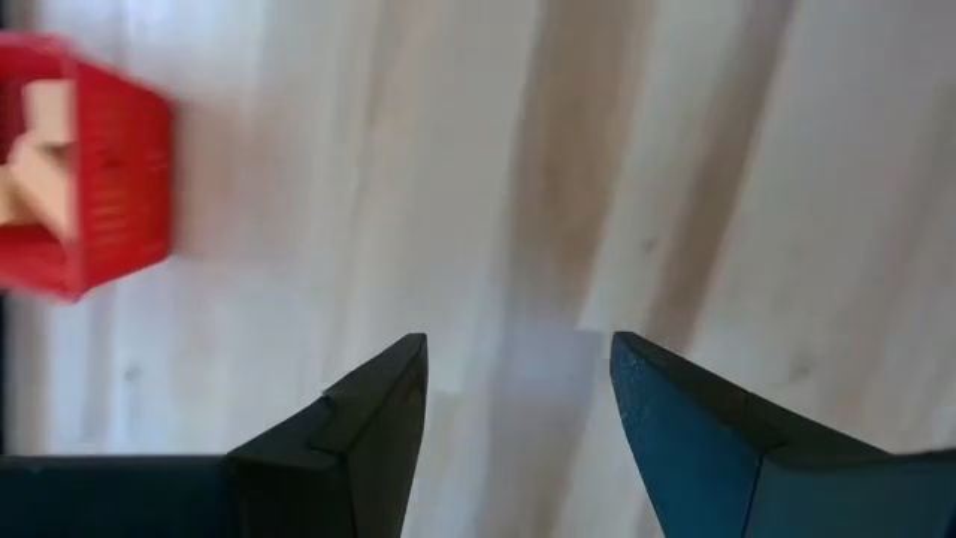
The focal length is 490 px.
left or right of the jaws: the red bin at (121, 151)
Left
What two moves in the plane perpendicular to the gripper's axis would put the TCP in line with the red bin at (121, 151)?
Left by 181 mm; up by 32 mm
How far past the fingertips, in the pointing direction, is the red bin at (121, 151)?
136 mm
